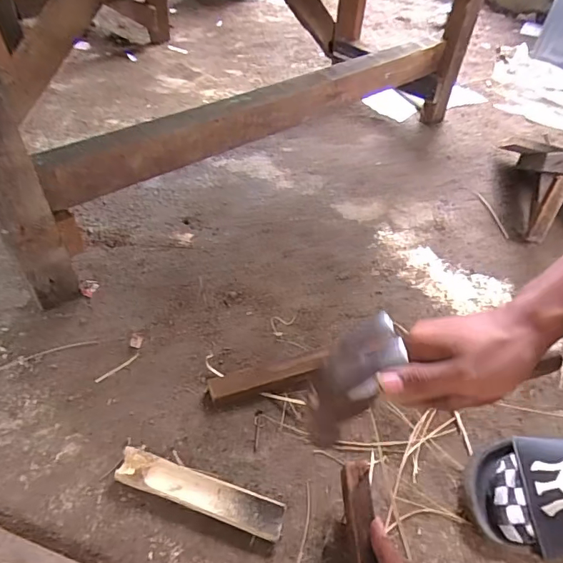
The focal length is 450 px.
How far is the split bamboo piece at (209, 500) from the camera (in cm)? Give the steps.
Endpoints: (121, 462), (282, 525)
True span ≈ 17.8 cm
Span in the image = √((282 − 121)² + (525 − 462)²) = 173 px
Distance from the camera = focal length × true span / span in the image = 450 × 17.8 / 173 = 46.3 cm
